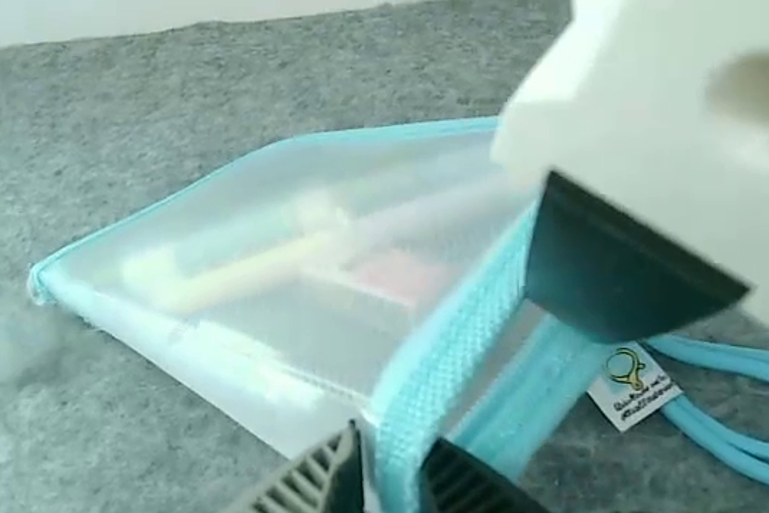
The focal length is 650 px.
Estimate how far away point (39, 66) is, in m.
0.422
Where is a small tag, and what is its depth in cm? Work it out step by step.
Pixel: (634, 390)
Edges: (600, 411), (657, 362)
Apparent size = √((657 - 600)² + (411 - 362)²) = 75 px
Actual size ≈ 2.6 cm
Distance from the camera = focal length × actual size / apparent size = 650 × 2.6 / 75 = 22.5 cm
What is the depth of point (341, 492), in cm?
10.8
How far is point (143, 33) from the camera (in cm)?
44.4
